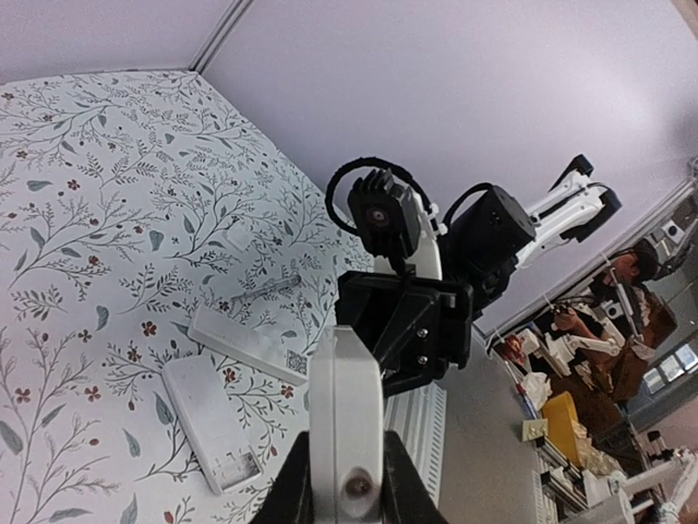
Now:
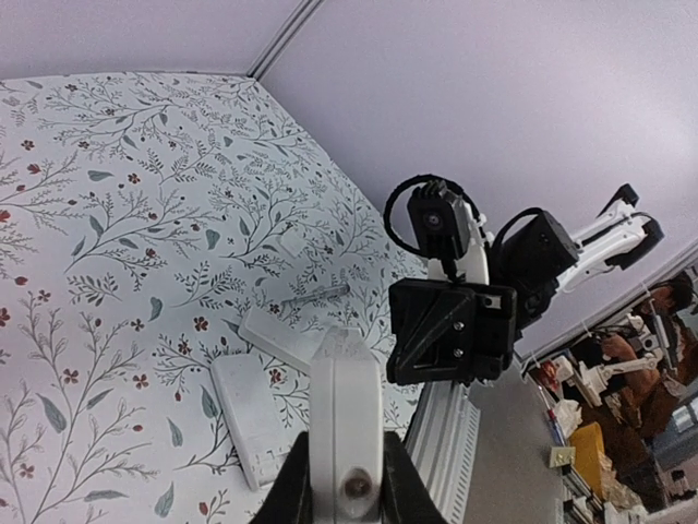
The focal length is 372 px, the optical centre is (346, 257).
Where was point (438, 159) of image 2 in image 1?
[386, 141]
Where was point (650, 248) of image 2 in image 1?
[608, 218]
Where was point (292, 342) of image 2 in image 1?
[244, 339]
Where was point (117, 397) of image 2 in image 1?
[70, 412]
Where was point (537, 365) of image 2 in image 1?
[501, 340]
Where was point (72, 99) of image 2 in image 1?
[9, 108]
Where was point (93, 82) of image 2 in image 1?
[30, 88]
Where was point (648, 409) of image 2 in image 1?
[618, 374]
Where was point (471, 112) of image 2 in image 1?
[417, 92]
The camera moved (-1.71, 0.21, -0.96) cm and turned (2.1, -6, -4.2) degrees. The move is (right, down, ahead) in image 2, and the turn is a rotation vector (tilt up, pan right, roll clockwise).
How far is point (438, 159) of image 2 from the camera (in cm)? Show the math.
Same point in image 1: (386, 141)
Lens distortion: small
With the camera's turn undone = (386, 141) rotated by (-2.1, 6, 4.2) degrees = (433, 159)
Disparity in x = 433 − 438 = -5 px, too small to triangulate
Depth by eye ≈ 77.9 cm
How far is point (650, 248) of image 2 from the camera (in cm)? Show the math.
Same point in image 1: (608, 218)
Lens distortion: too large to triangulate
Depth by eye ≈ 38.5 cm
